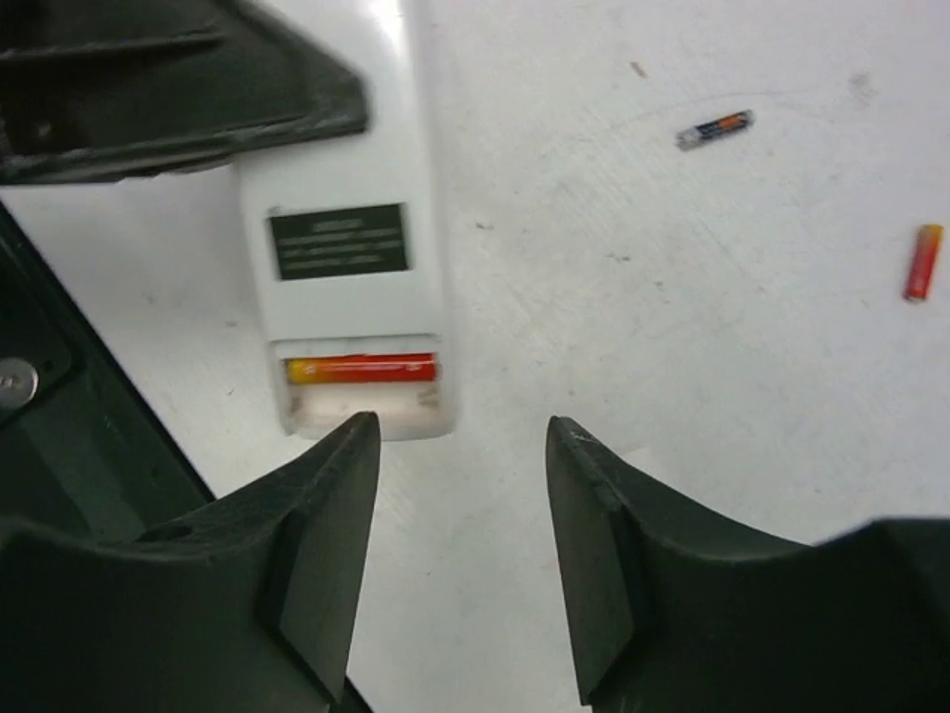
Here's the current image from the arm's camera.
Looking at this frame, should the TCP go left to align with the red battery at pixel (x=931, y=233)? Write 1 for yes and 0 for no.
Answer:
0
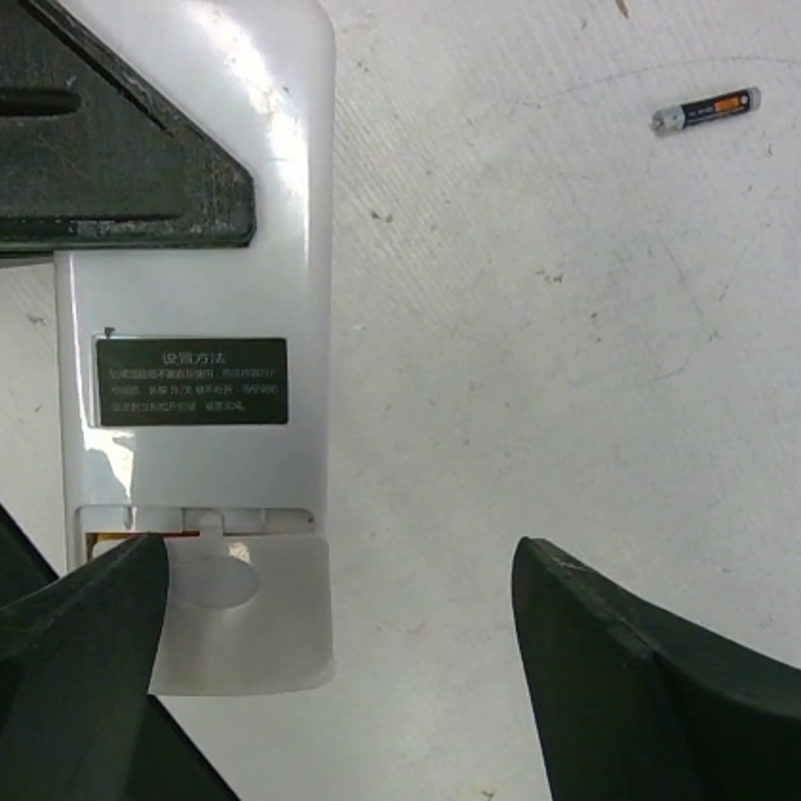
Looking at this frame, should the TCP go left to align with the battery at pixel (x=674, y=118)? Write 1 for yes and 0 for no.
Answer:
0
